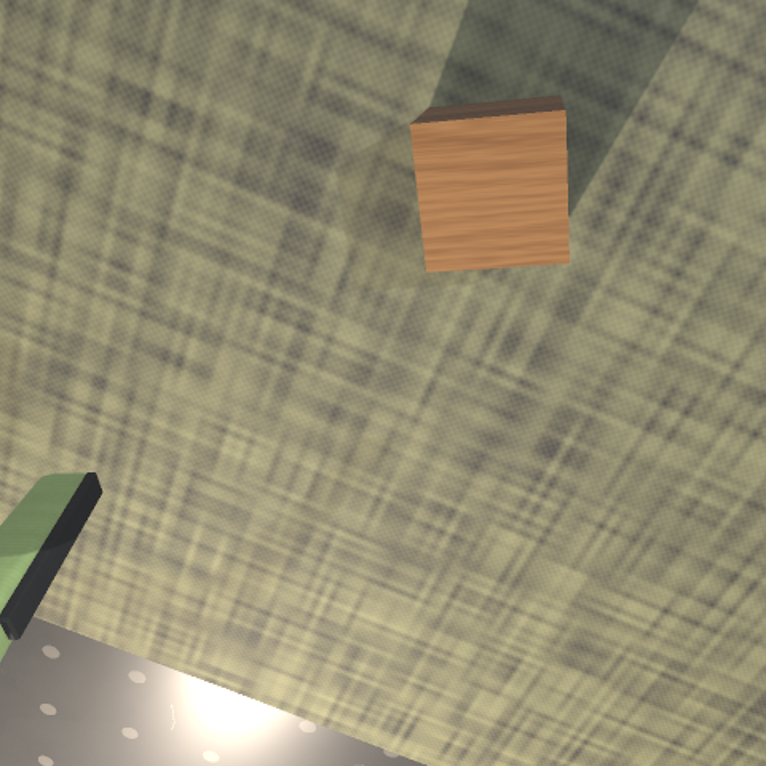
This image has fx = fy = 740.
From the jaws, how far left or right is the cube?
Right: 1.0 cm
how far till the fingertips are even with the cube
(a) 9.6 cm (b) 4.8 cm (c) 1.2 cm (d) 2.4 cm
(a) 9.6 cm
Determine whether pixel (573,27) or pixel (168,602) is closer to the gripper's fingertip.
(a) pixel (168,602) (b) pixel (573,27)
(b) pixel (573,27)
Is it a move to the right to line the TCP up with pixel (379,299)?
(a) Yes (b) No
(b) No
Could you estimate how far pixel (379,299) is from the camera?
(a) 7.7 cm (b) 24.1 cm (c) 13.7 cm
(b) 24.1 cm
